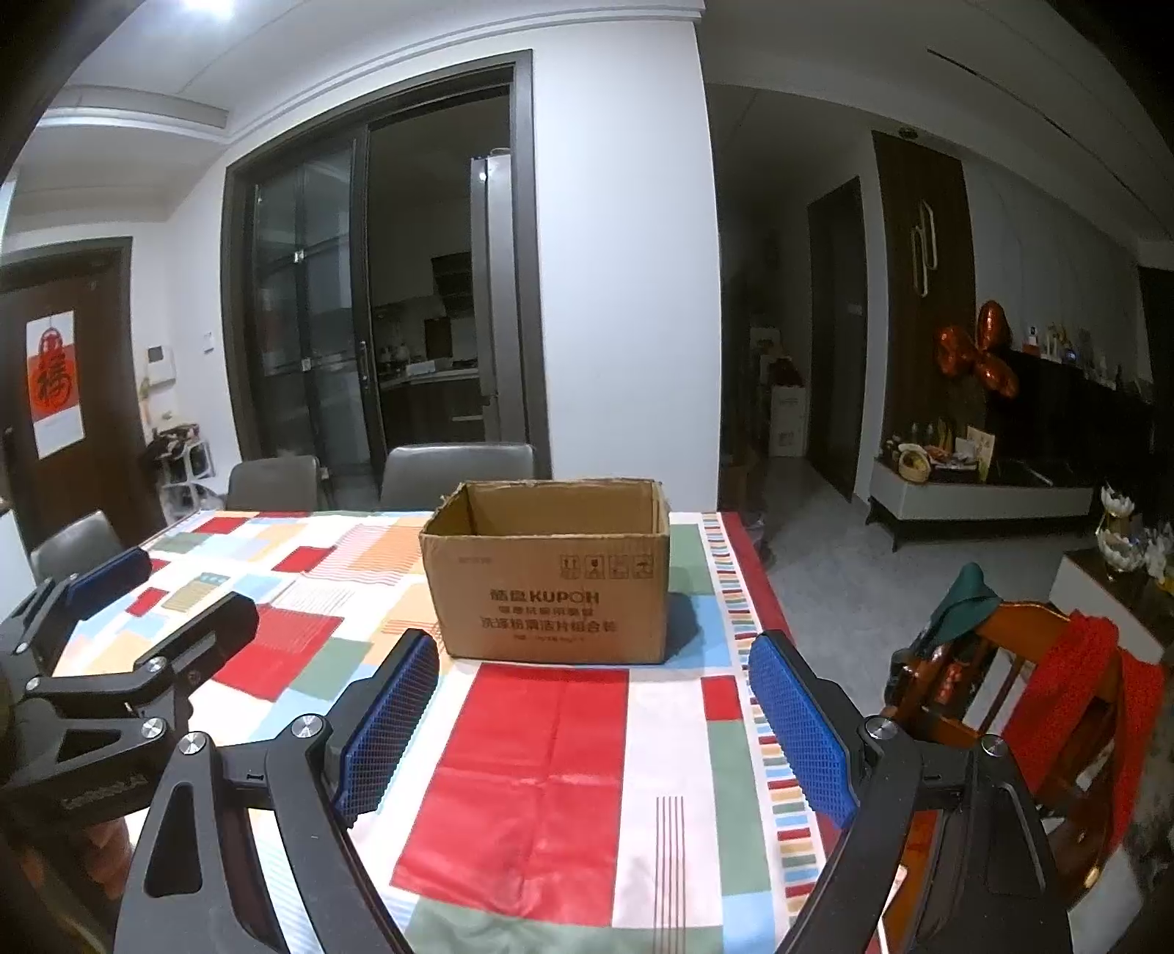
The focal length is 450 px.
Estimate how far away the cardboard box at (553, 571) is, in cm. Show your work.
Real size ≈ 22.8 cm
Edges: (425, 571), (668, 571)
Size in the image = 668 − 425 = 243 px
Depth = focal length × real size / size in the image = 450 × 22.8 / 243 = 42.2 cm
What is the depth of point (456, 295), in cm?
343.7
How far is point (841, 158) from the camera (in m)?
1.913
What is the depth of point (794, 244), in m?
3.023
